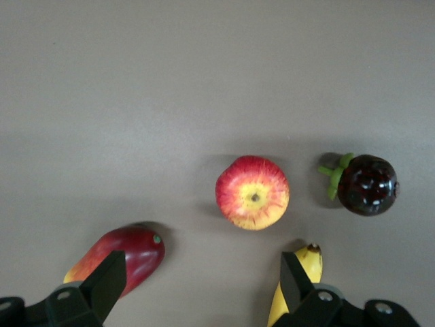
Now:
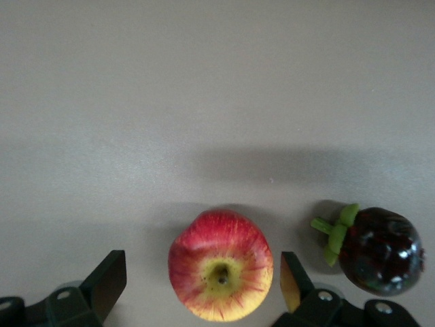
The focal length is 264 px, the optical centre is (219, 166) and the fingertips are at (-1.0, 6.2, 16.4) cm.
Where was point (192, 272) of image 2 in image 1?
[234, 193]
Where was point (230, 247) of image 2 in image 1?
[260, 176]
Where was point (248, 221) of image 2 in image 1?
[272, 161]
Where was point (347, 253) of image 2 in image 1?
[343, 186]
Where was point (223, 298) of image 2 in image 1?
[255, 210]
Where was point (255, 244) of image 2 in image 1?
[277, 175]
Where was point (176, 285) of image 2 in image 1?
[222, 203]
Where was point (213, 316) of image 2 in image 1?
[248, 223]
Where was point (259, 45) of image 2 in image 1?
[281, 34]
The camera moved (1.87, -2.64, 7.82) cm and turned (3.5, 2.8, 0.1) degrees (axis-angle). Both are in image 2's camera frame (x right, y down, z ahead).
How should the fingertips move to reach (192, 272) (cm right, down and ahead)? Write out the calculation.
Match in image 1: (234, 193)
Lens distortion: small
Corrected for the turn = (234, 193) rotated by (-3.5, -2.8, -0.1) degrees = (221, 209)
Parallax in y = 209 - 272 = -63 px
Pixels from centre = 209 - 166 = 43 px
Depth = (focal length * move down - pixels from centre * move ahead) / parallax = (264 * (-2.64) - 43 * 7.82) / (-63) = (-696.96 - 336.26) / (-63) = -1033.22 / (-63) = 16.4 cm
Right of the camera = (x - centre x) * depth / focal length = (192 - 219) * 16.4 / 264 = -1.7 cm
Down from the camera = (y - centre y) * depth / focal length = (272 - 166) * 16.4 / 264 = 6.6 cm
Offset = (right, down, depth) - fingertips = (-1.7, 6.6, 16.4) - (-1.0, 6.2, 16.4) = (-0.7, 0.4, 0.0) cm
Between the fingers? yes
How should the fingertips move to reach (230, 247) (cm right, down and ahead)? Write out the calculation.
Match in image 1: (260, 176)
Lens distortion: small
Corrected for the turn = (260, 176) rotated by (-3.5, -2.8, -0.1) degrees = (247, 192)
Parallax in y = 192 - 247 = -55 px
Pixels from centre = 192 - 166 = 26 px
Depth = (focal length * move down - pixels from centre * move ahead) / parallax = (264 * (-2.64) - 26 * 7.82) / (-55) = (-696.96 - 203.32) / (-55) = -900.28 / (-55) = 16.4 cm
Right of the camera = (x - centre x) * depth / focal length = (230 - 219) * 16.4 / 264 = 0.7 cm
Down from the camera = (y - centre y) * depth / focal length = (247 - 166) * 16.4 / 264 = 5.0 cm
Offset = (right, down, depth) - fingertips = (0.7, 5.0, 16.4) - (-1.0, 6.2, 16.4) = (1.7, -1.2, 0.0) cm
Between the fingers? maybe
